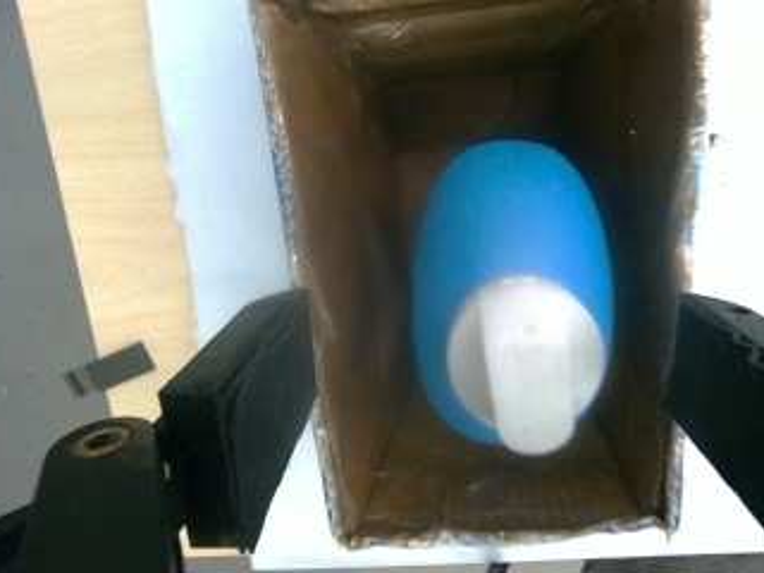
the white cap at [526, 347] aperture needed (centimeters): 3.5
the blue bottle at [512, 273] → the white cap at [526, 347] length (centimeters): 1.8
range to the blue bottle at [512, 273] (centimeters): 11.9
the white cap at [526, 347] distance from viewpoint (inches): 4.4
